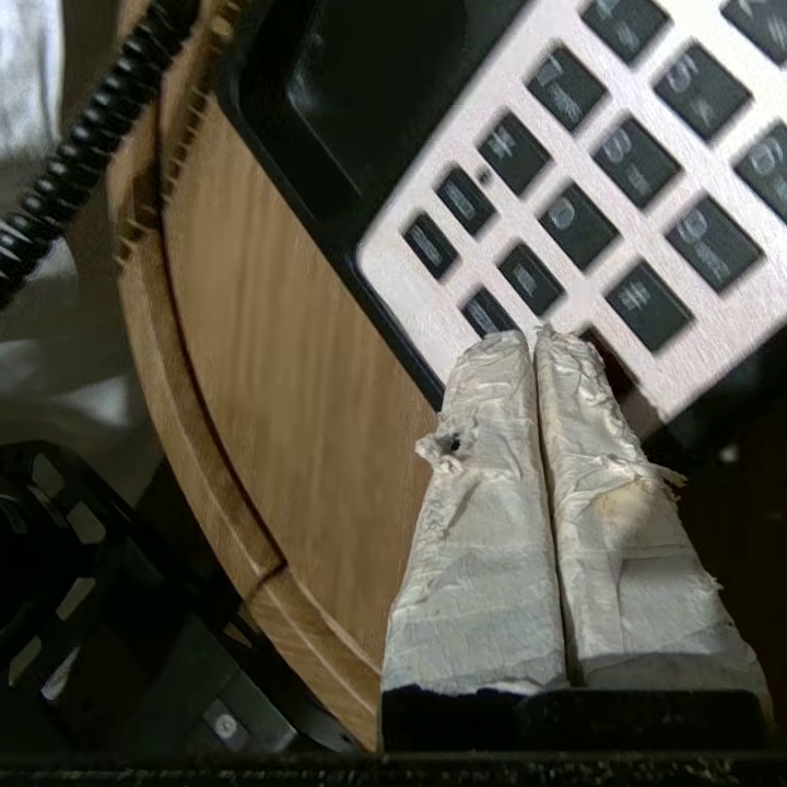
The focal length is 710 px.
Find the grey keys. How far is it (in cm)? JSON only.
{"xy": [630, 165], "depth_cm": 12.4}
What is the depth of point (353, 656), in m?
0.204
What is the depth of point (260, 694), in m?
0.377
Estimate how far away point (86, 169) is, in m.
0.223
